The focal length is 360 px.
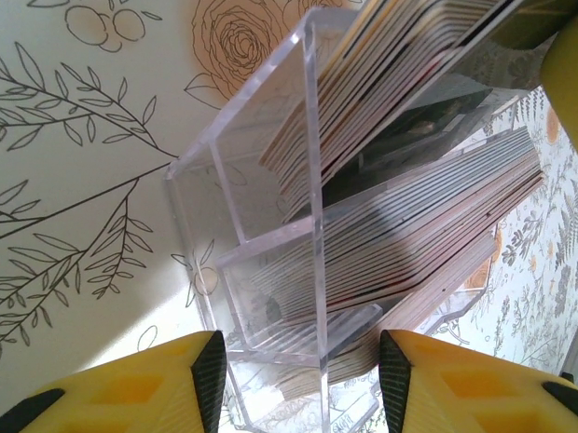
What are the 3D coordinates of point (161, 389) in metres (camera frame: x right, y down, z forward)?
(-0.022, 0.031, 0.064)

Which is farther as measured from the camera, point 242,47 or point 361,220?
point 242,47

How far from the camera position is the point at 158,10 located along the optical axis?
10.1cm

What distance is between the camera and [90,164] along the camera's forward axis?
0.093 metres

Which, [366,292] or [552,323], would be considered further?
[552,323]

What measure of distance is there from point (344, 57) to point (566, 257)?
495 millimetres

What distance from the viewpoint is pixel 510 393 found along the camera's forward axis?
60mm

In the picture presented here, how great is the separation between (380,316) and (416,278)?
20 millimetres

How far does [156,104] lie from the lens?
0.336ft

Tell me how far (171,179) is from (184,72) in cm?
3.2

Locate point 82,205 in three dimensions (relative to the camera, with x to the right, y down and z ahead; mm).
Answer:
(-52, -3, 92)

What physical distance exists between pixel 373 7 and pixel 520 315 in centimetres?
35.8

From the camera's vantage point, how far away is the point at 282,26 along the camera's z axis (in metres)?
0.130

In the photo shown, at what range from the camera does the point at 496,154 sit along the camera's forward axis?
9.7 cm

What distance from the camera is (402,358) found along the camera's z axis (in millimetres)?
73

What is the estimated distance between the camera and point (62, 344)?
3.60 inches

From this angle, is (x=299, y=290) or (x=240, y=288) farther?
(x=240, y=288)

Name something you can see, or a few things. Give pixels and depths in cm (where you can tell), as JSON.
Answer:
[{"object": "credit cards", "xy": [402, 223], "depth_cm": 7.3}, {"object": "clear box", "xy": [271, 112]}]
